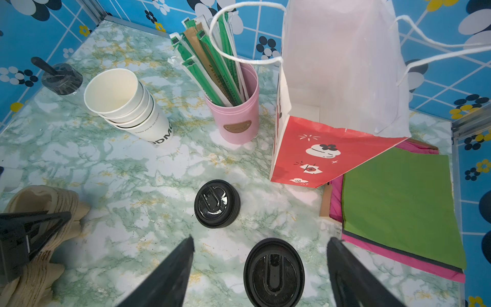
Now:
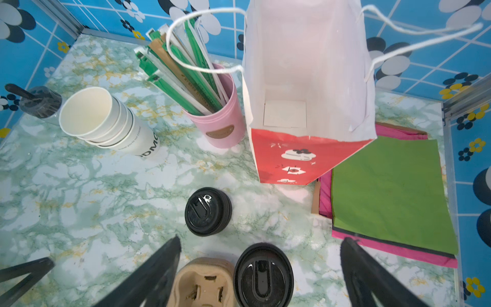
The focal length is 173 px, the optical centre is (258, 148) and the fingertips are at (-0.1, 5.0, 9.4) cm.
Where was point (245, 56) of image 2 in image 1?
[283, 51]
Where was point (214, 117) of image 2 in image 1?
[235, 110]
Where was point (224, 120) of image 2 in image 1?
[244, 114]
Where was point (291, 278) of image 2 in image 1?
[302, 275]
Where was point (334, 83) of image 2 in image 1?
[358, 88]
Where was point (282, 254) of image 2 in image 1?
[294, 251]
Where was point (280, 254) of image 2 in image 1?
[292, 250]
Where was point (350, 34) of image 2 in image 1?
[380, 42]
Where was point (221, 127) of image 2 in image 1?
[240, 121]
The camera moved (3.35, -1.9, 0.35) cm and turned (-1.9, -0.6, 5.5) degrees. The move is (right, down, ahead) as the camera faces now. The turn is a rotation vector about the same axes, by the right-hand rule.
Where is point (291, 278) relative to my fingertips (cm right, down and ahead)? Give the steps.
In image 1: (302, 275)
Lens distortion: small
With the camera's turn undone = (302, 275) rotated by (1.9, 0.6, -5.5) degrees = (314, 262)
Disparity in x = 314 - 291 = 23 px
Pixels from centre = 314 - 258 = 56 px
Depth = (focal length * move right - pixels from centre * move ahead) / disparity = (173 * 3.35 - 56 * 0.35) / 23 = (579.55 - 19.6) / 23 = 559.95 / 23 = 24.3 cm
Right of the camera ~ 4.5 cm
Down from the camera ~ 17.2 cm
From the fingertips = (right, down, depth) - fingertips = (4.5, 17.2, 24.3) - (-0.1, 5.0, 9.4) = (4.6, 12.2, 14.9) cm
Would the fingertips close on that exact spot? no
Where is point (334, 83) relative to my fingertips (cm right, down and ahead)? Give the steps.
In image 1: (358, 88)
Lens distortion: small
With the camera's turn undone = (358, 88) rotated by (1.9, 0.6, -5.5) degrees = (355, 71)
Disparity in x = 355 - 334 = 21 px
Pixels from centre = 355 - 258 = 97 px
Depth = (focal length * move right - pixels from centre * move ahead) / disparity = (173 * 3.35 - 97 * 0.35) / 21 = (579.55 - 33.95) / 21 = 545.6 / 21 = 26.0 cm
Right of the camera ~ 11.4 cm
Down from the camera ~ -9.2 cm
From the fingertips = (right, down, depth) - fingertips = (11.4, -9.2, 26.0) - (-0.1, 5.0, 9.4) = (11.5, -14.2, 16.6) cm
Would the fingertips close on that exact spot? no
